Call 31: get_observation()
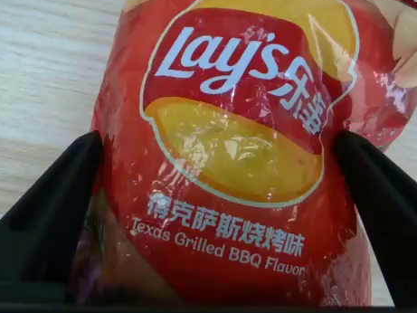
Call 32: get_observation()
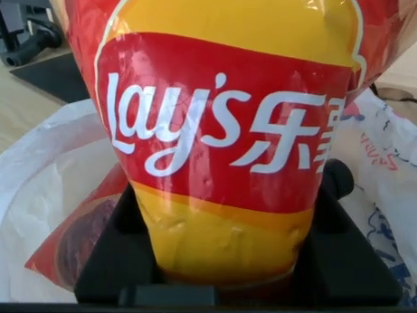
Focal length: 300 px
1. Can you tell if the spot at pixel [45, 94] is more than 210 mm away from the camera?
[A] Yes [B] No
[A] Yes
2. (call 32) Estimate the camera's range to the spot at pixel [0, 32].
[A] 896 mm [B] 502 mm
[A] 896 mm
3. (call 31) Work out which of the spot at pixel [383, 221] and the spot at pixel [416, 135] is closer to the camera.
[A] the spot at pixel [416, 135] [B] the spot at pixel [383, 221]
[B] the spot at pixel [383, 221]
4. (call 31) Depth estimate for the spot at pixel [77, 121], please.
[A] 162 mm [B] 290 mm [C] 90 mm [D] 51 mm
[A] 162 mm
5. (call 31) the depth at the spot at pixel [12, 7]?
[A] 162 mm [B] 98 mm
[A] 162 mm
